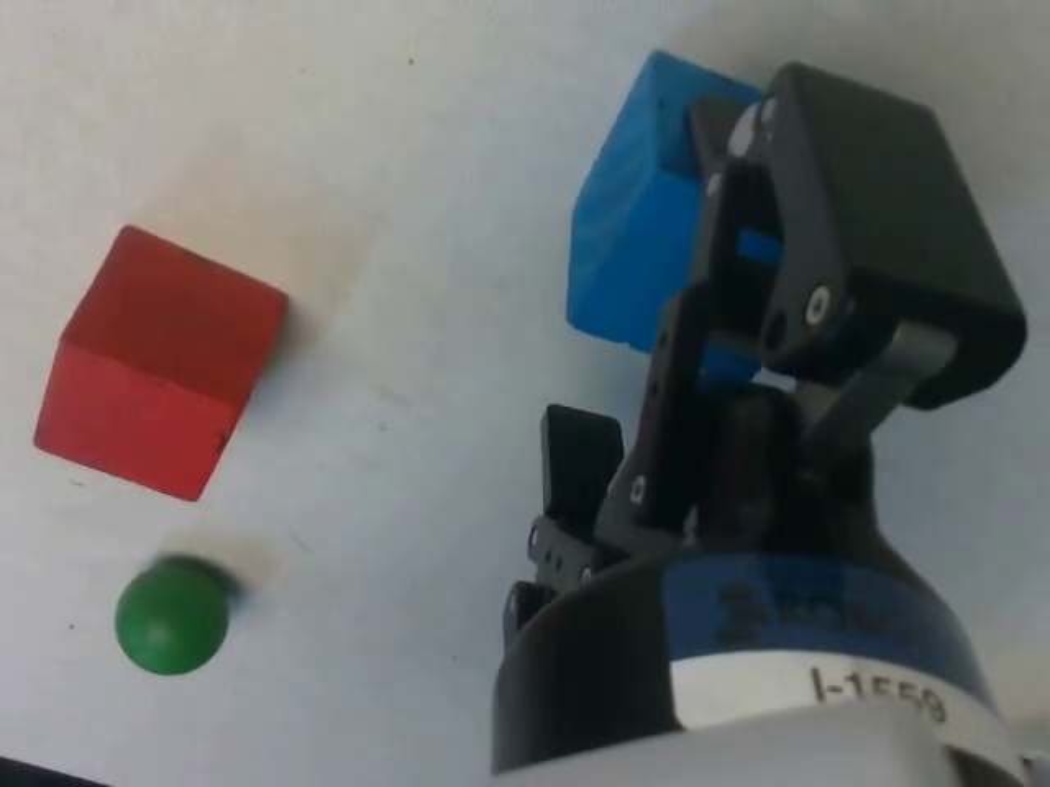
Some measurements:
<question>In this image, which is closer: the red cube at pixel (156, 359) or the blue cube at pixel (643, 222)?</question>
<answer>The blue cube is the nearer one.</answer>
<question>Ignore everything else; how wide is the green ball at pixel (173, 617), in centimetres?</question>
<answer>About 4.2 centimetres, judging by the image.</answer>
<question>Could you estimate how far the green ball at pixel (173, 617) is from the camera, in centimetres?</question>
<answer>Roughly 38.5 centimetres.</answer>
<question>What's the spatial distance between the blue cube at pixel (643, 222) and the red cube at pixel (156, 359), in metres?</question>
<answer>roughly 0.135 metres</answer>
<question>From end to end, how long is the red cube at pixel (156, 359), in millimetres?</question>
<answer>It measures roughly 68 millimetres.</answer>
